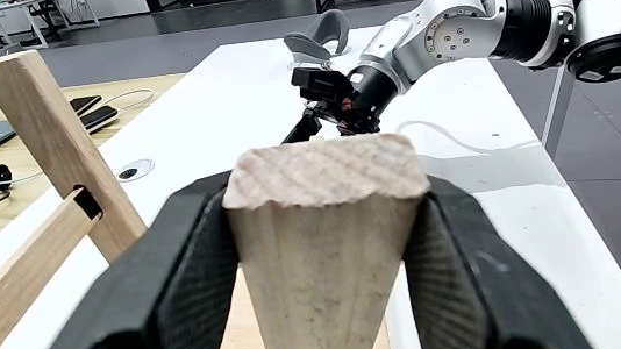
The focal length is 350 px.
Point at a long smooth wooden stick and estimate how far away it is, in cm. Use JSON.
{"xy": [18, 78], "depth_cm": 15.1}
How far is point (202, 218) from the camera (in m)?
0.07
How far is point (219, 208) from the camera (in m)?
0.07
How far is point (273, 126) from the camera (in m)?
0.60
